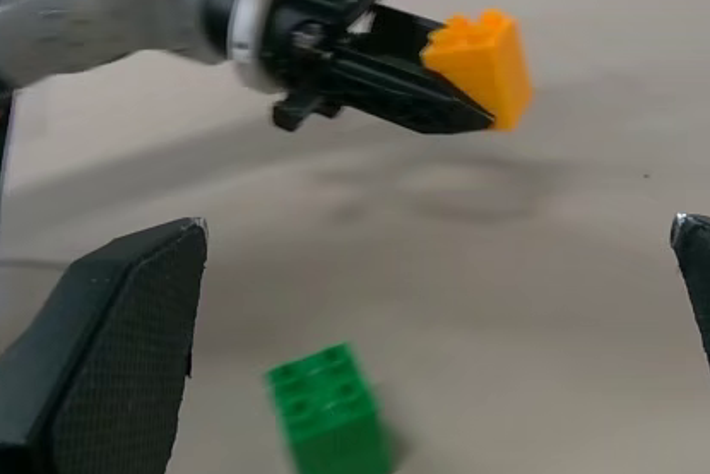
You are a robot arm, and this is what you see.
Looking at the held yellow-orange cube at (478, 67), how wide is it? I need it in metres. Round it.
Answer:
0.03 metres.
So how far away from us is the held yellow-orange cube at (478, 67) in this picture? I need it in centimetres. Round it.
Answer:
26 centimetres.
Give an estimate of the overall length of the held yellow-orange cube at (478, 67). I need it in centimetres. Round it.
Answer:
5 centimetres.
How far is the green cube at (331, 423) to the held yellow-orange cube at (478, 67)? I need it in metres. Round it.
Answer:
0.14 metres.
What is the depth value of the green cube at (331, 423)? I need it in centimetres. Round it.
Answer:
20 centimetres.
